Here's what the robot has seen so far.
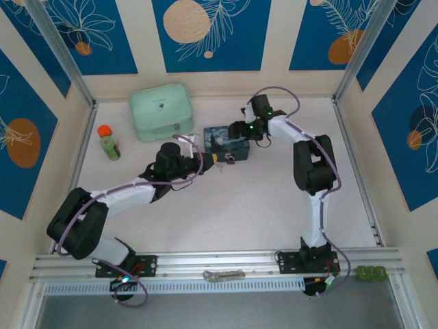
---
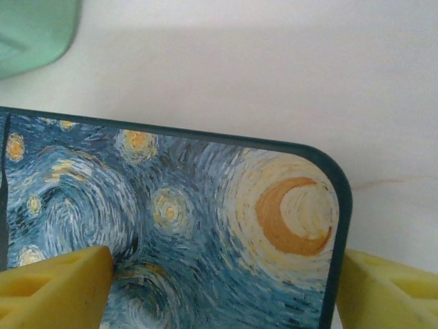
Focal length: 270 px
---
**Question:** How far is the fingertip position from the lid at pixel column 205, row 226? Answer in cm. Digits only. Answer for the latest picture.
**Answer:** 2.4

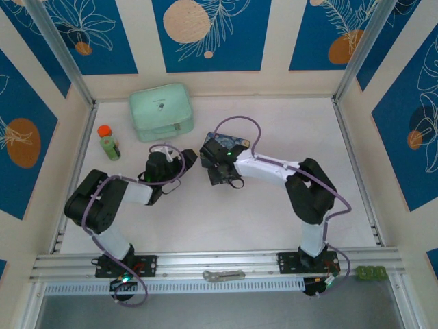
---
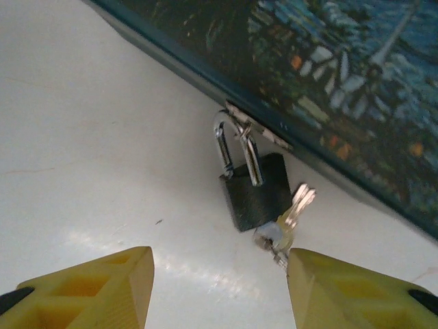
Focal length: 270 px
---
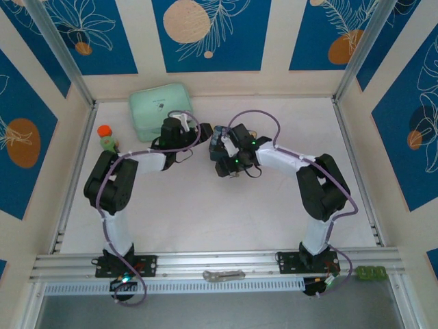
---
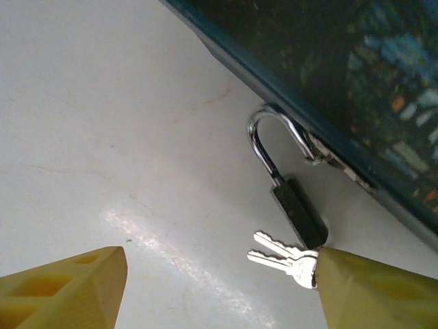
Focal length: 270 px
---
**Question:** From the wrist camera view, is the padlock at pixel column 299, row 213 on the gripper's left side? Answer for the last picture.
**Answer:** No

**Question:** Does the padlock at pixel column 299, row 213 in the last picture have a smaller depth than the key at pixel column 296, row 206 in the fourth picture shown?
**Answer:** Yes

